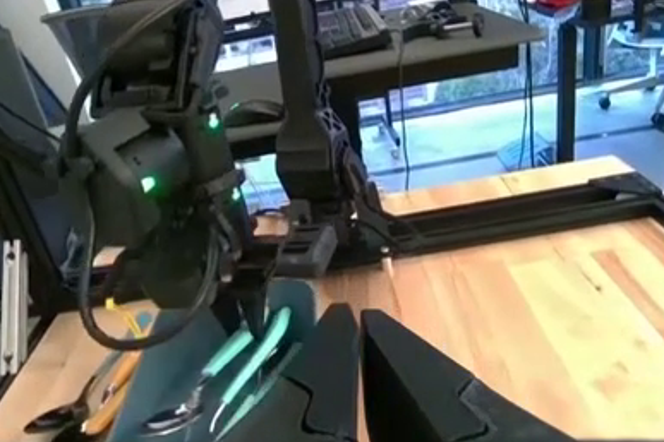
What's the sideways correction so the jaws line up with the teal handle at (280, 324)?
left: 0.044 m

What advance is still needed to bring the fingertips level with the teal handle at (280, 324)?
0.346 m

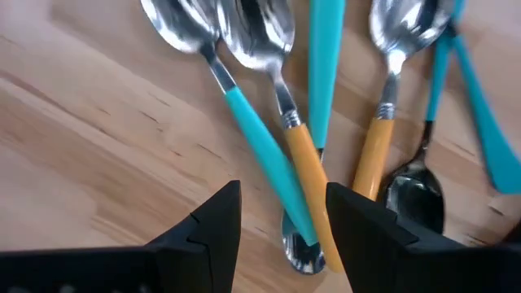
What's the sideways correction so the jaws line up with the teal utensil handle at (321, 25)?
right: 0.018 m

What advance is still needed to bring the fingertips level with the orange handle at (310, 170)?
0.036 m

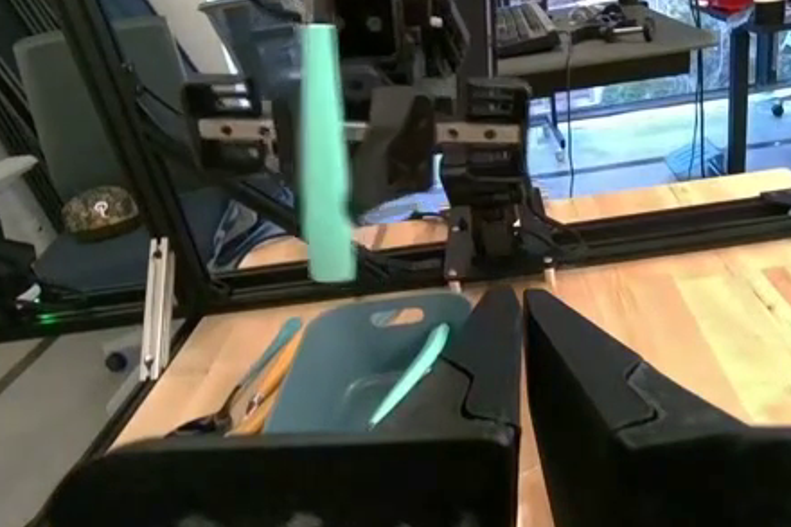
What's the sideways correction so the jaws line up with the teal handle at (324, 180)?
left: 0.073 m

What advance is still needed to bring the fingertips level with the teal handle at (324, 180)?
0.131 m

